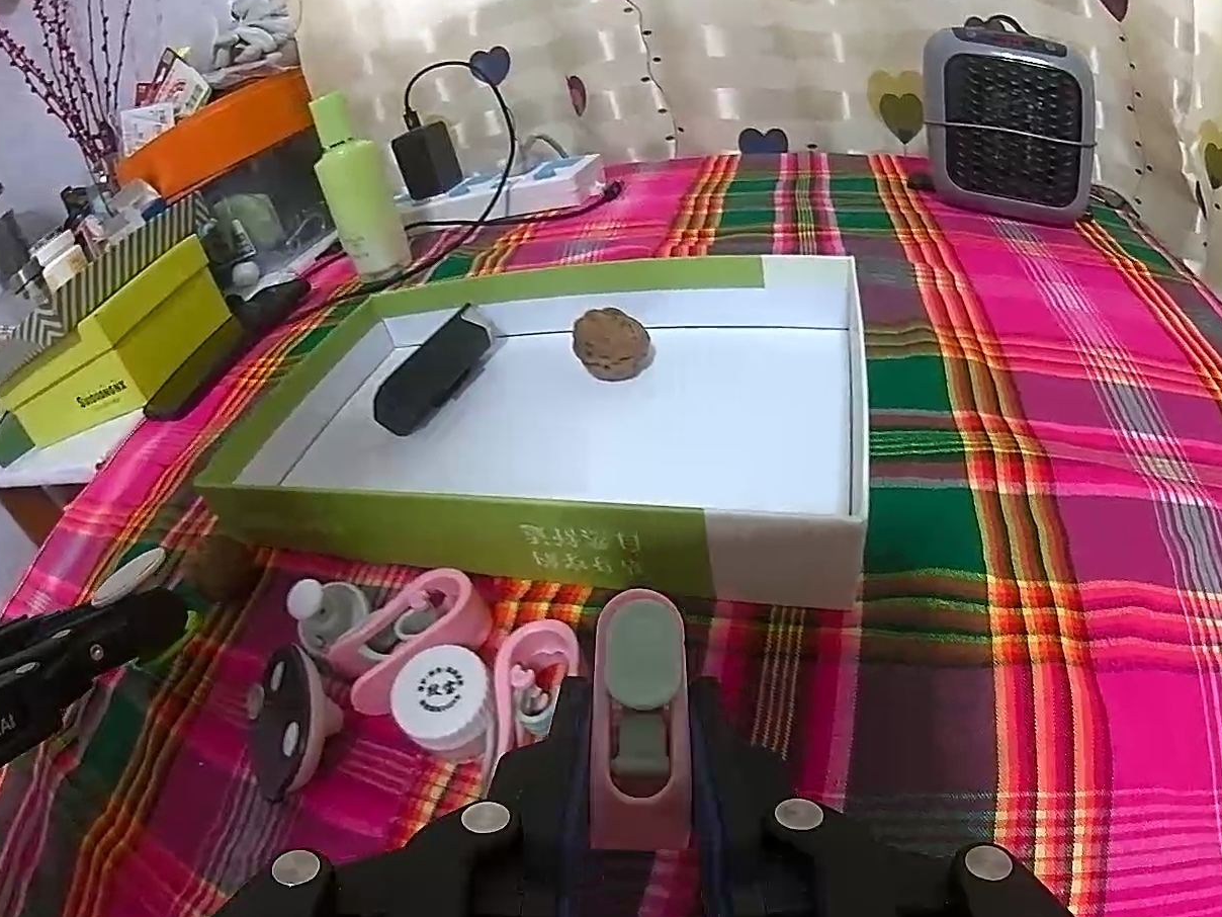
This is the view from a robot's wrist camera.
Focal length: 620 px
Prompt: Which of the open green-and-white box located at <778, 550> and the walnut located at <615, 346> is at the greater distance from the camera?
Response: the walnut

Prompt: Camera distance of the white cap located at <438, 700>? Roughly is fine. Spell it out.
Response: six inches

Prompt: How far into the scene is the pink-and-grey clip located at <638, 702>, counting from the camera? Roughly is fine. Spell it out.
Response: four inches

Prompt: In this picture, how far from the camera is the black case located at <433, 378>? Roughly is fine. Spell it out.
Response: ten inches

